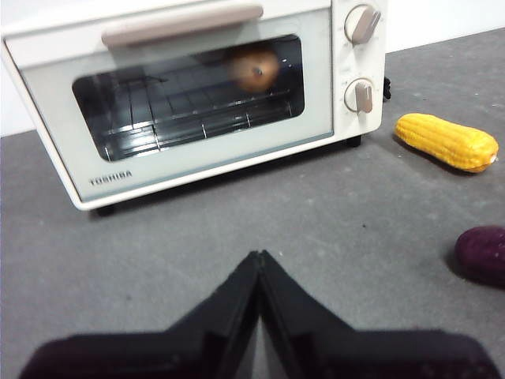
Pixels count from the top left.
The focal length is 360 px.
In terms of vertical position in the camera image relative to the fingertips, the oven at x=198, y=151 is further up.
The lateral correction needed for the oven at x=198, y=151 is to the left.
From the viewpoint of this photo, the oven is 38.6 cm away.
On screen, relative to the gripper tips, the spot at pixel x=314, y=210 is higher.
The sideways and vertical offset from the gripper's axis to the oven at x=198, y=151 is 6.6 cm left and 2.5 cm down.
